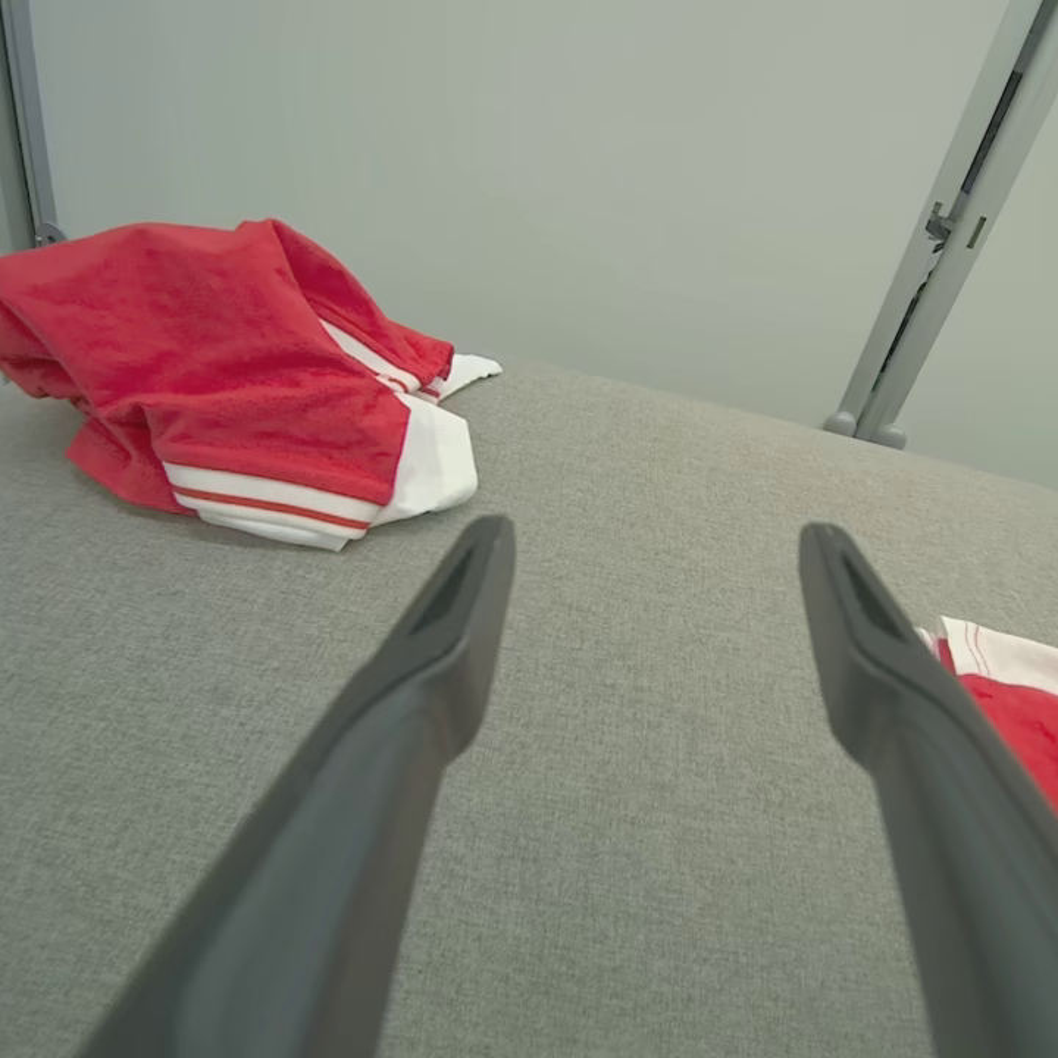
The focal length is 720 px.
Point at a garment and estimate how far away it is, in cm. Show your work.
Location: (253, 387)
Edge pixels: (194, 514), (269, 220)
Apparent span = √((269 - 194)² + (514 - 220)²) = 303 px
True span ≈ 12.2 cm
Depth = focal length · true span / apparent span = 720 · 12.2 / 303 = 29.0 cm
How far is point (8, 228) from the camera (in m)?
0.708
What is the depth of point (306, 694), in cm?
24.3
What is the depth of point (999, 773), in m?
0.066
